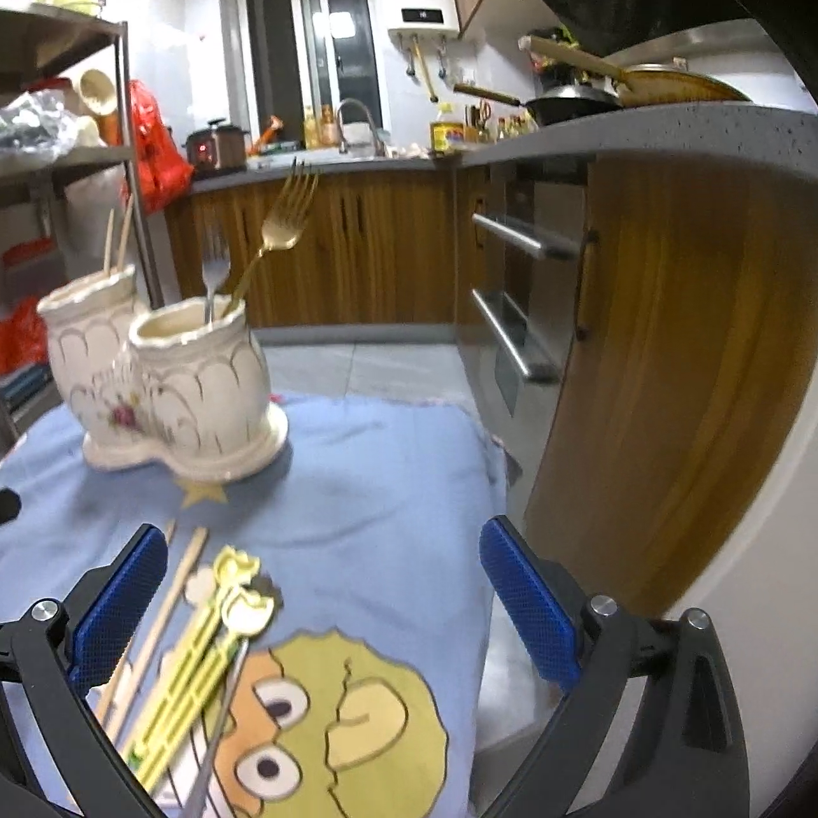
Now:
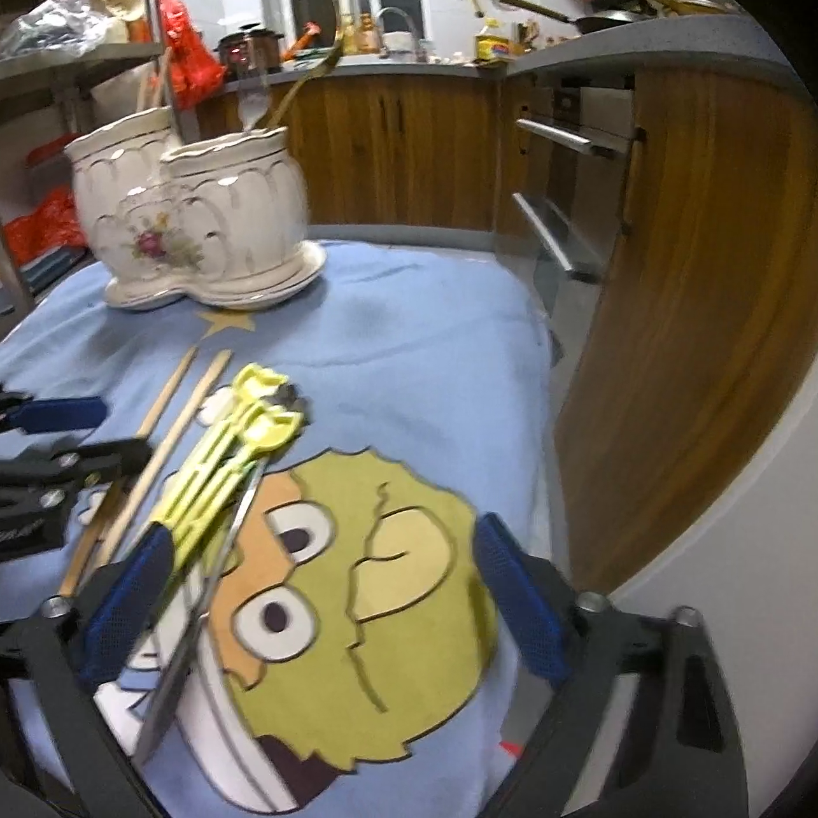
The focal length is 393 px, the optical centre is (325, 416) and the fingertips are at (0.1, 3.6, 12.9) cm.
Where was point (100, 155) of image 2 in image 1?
[71, 324]
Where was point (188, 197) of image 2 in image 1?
[157, 385]
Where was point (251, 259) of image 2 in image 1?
[220, 443]
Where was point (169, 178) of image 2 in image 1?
[138, 359]
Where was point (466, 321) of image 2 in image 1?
[422, 489]
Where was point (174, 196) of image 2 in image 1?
[145, 380]
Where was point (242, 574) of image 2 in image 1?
[238, 736]
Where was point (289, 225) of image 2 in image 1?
[253, 406]
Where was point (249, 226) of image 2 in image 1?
[217, 416]
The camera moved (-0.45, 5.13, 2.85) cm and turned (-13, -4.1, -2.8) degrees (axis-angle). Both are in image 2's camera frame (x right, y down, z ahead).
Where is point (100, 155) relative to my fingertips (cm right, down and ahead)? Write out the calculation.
Same point in image 1: (71, 324)
Lens distortion: too large to triangulate
Depth by eye ≈ 18.0 cm
Right of the camera ≈ -14.5 cm
Down from the camera ≈ -16.9 cm
Offset = (right, down, depth) − fingertips = (-14.5, -16.9, 18.0) − (0.1, 3.6, 12.9) = (-14.6, -20.5, 5.1) cm
Between the fingers? no
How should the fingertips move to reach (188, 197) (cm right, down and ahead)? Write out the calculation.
Same point in image 1: (157, 385)
Lens distortion: too large to triangulate
Depth by eye ≈ 18.9 cm
Right of the camera ≈ -7.8 cm
Down from the camera ≈ -12.6 cm
Offset = (right, down, depth) − fingertips = (-7.8, -12.6, 18.9) − (0.1, 3.6, 12.9) = (-7.9, -16.2, 6.0) cm
Between the fingers? no
